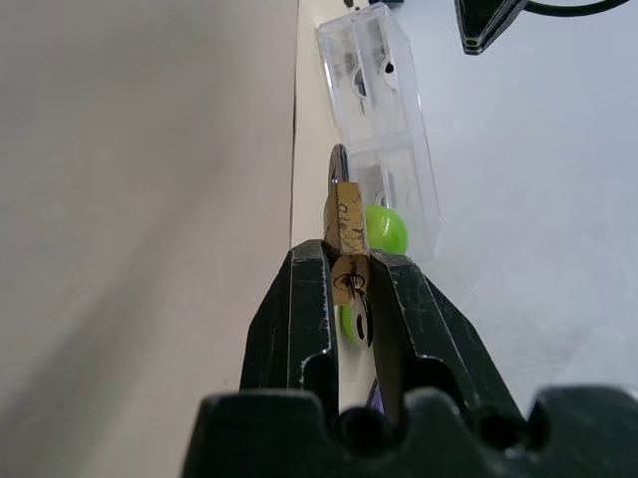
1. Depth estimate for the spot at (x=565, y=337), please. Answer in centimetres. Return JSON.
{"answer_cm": 58.9}
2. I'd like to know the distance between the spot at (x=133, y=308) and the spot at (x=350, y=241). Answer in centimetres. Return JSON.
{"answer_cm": 12.4}
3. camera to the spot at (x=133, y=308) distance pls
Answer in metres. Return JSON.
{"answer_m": 0.175}
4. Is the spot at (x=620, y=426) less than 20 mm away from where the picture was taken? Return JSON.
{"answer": false}
